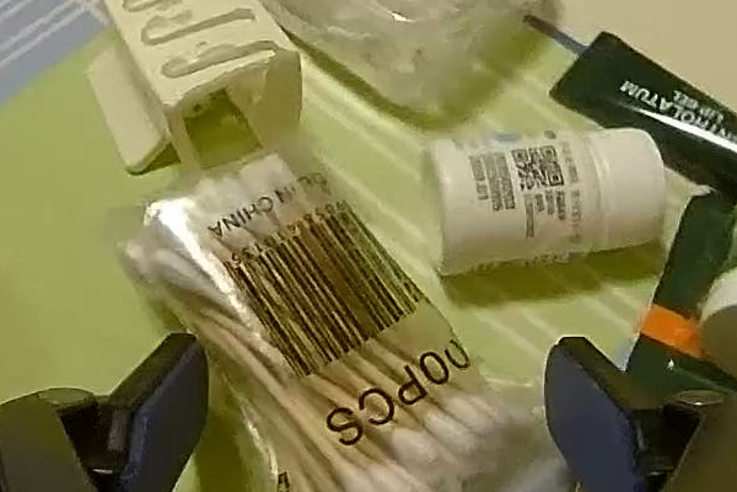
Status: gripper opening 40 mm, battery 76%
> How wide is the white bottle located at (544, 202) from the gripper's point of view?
I'd estimate 25 millimetres.
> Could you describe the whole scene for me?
A clear packet of cotton swabs with a printed barcode lies on a light green surface, between two dark gripper jaws at the bottom of the view. To its right are a small white bottle with a label and some dark green items, one of them a lip gel tube. A pale slotted plastic object and a crinkled clear plastic item sit toward the top.
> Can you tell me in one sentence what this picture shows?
A gripper's two dark jaws reach toward a clear packet of cotton swabs, with a small white bottle and dark green tubes lying nearby on a green surface.
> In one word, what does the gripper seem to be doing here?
Grasping
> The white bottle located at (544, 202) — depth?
Approximately 178 millimetres.
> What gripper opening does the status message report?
40 mm
